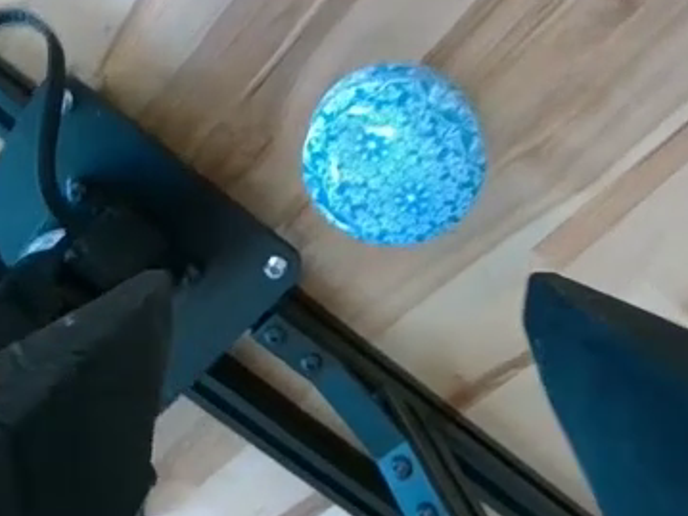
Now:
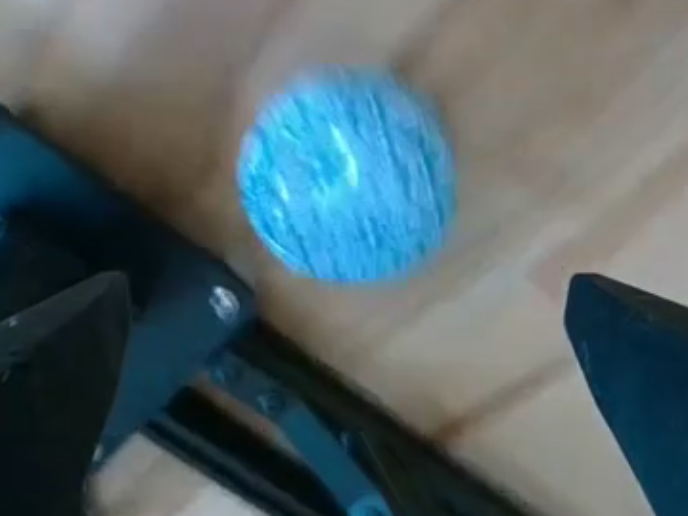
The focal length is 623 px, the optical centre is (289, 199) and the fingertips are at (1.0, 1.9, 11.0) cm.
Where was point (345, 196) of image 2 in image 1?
[394, 171]
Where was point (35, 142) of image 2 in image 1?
[117, 119]
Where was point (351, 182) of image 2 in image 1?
[399, 159]
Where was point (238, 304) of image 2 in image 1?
[288, 270]
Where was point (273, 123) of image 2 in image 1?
[335, 106]
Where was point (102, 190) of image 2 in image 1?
[171, 164]
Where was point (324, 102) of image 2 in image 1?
[378, 88]
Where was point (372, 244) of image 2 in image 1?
[414, 215]
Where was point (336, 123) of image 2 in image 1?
[388, 107]
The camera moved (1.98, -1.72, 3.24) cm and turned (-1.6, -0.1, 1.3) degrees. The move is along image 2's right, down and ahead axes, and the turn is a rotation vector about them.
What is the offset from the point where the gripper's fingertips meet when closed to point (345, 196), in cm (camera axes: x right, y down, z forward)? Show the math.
Match in image 1: (394, 171)
Lens distortion: small
Without the rotation = (394, 171) rotated by (1.6, 0.1, -1.3) degrees = (394, 151)
Parallax in x = 394 − 345 = 49 px
Pixels from centre = 394 − 289 = 105 px
Depth = (focal length × move right − pixels from centre × move ahead) ÷ parallax = (623 × 1.98 − 105 × 3.24) ÷ 49 = (1233.54 − 340.2) ÷ 49 = 893.34 ÷ 49 = 18.2 cm
Right of the camera = (x − centre x) × depth ÷ focal length = (345 − 289) × 18.2 ÷ 623 = 1.6 cm
Down from the camera = (y − centre y) × depth ÷ focal length = (196 − 199) × 18.2 ÷ 623 = -0.1 cm
From the fingertips = (right, down, depth) − fingertips = (1.6, -0.1, 18.2) − (1.0, 1.9, 11.0) = (0.6, -2.0, 7.2) cm
Would closing now pinch that exact spot? no
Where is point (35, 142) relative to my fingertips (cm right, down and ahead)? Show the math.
Match in image 1: (117, 119)
Lens distortion: small
Without the rotation = (117, 119) rotated by (1.6, 0.1, -1.3) degrees = (116, 105)
Parallax in x = 116 − 35 = 81 px
Pixels from centre = 116 − 289 = -173 px
Depth = (focal length × move right − pixels from centre × move ahead) ÷ parallax = (623 × 1.98 − (-173) × 3.24) ÷ 81 = (1233.54 − (-560.52)) ÷ 81 = 1794.06 ÷ 81 = 22.1 cm
Right of the camera = (x − centre x) × depth ÷ focal length = (35 − 289) × 22.1 ÷ 623 = -9.0 cm
Down from the camera = (y − centre y) × depth ÷ focal length = (142 − 199) × 22.1 ÷ 623 = -2.0 cm
From the fingertips = (right, down, depth) − fingertips = (-9.0, -2.0, 22.1) − (1.0, 1.9, 11.0) = (-10.0, -3.9, 11.1) cm
Would closing now pinch that exact spot? no
